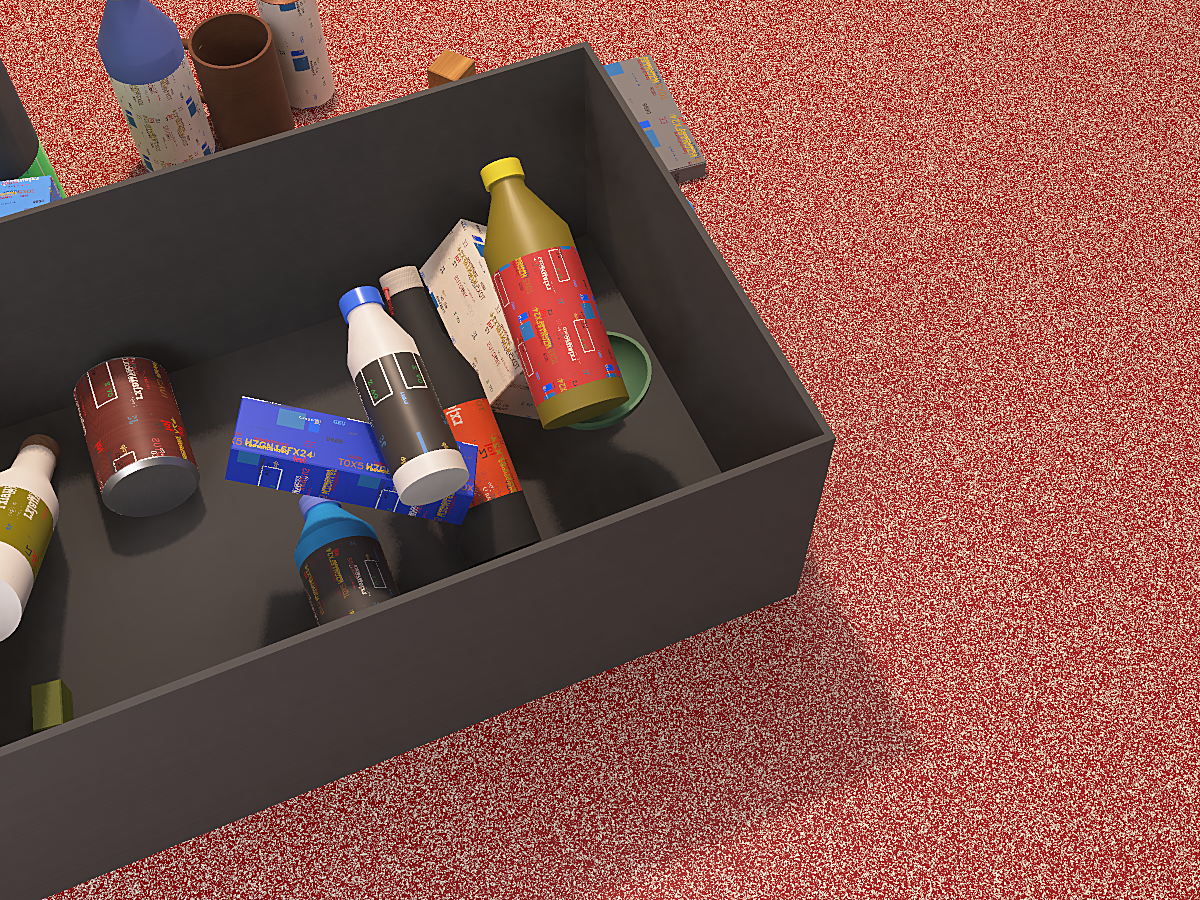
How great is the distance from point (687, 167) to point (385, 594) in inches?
20.29

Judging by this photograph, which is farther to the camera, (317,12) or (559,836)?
(317,12)

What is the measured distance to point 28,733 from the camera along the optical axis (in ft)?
3.299

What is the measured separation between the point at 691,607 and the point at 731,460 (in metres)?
0.138

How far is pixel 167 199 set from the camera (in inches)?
40.36

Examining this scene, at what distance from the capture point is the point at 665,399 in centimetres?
116.0

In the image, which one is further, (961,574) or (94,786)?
(961,574)

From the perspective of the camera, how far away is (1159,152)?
131.3 centimetres

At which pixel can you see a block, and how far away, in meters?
[50, 705], 0.988 meters

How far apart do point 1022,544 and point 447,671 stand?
1.538 ft

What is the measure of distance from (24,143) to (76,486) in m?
0.272

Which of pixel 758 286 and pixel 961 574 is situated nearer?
pixel 961 574

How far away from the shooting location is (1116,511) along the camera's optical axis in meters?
1.104

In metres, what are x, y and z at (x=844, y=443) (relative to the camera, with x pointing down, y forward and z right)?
(-0.005, 1.140, 0.200)

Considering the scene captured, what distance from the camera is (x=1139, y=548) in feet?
3.564

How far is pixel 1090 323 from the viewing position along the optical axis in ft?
3.953

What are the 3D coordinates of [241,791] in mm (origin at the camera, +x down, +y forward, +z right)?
(230, 938, -242)

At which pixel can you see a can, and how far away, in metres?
[135,437], 1.054 metres

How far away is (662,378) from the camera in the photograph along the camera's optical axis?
1.172 meters
